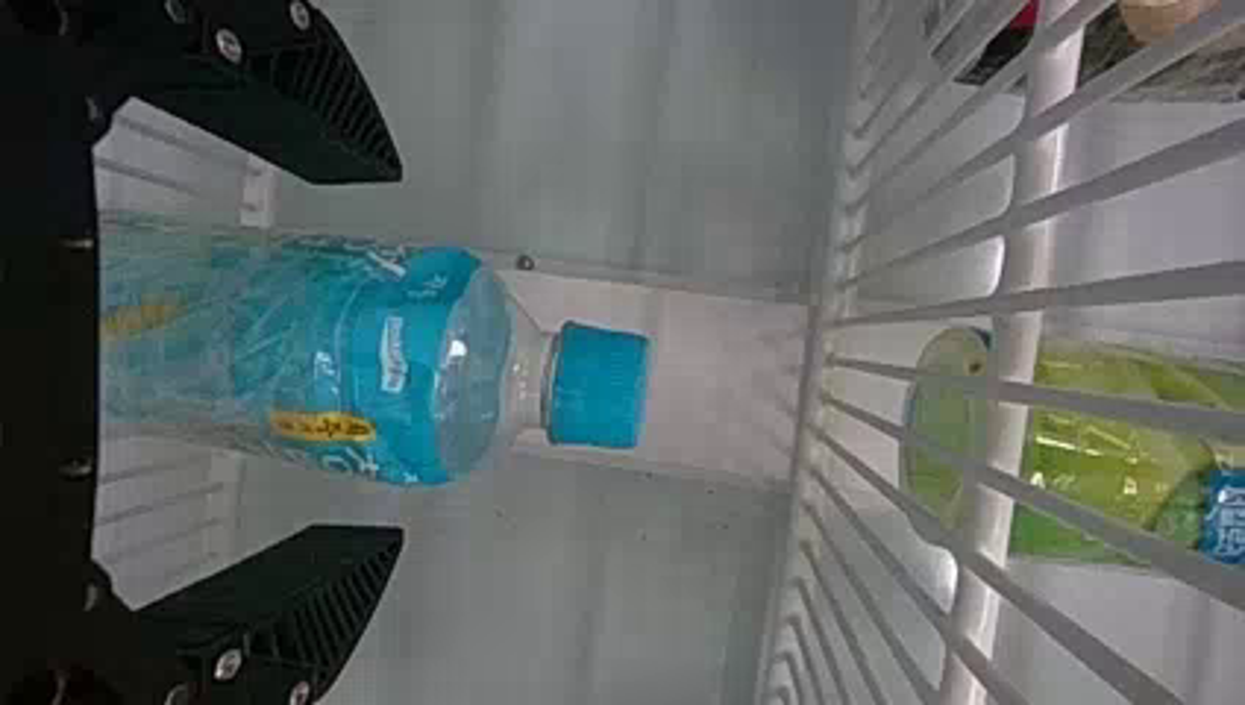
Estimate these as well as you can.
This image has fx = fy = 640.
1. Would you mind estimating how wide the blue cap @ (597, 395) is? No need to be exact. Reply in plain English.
2 cm wide.
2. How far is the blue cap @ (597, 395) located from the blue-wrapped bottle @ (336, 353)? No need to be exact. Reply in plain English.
Straight line: 6 cm.
